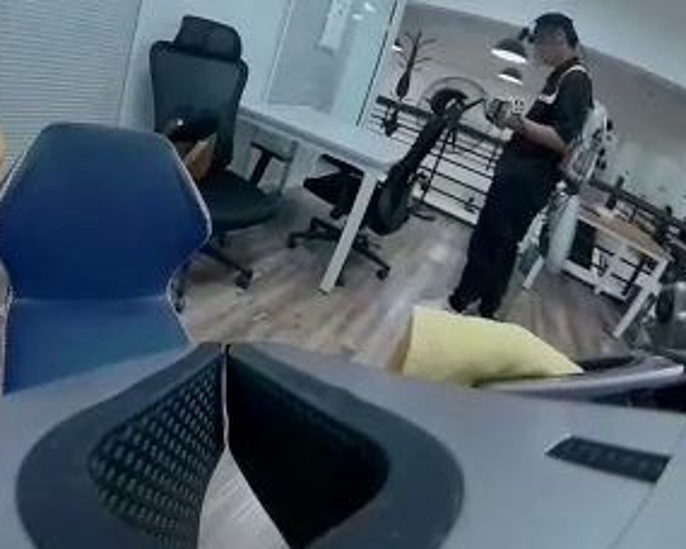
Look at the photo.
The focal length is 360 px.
Range to the surface at (497, 13)?

approx. 3.08 metres

4 metres — is the person at (528, 157) closer than that to the camera? True or false?

true

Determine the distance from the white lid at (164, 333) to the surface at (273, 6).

I can't find the white lid in this picture.

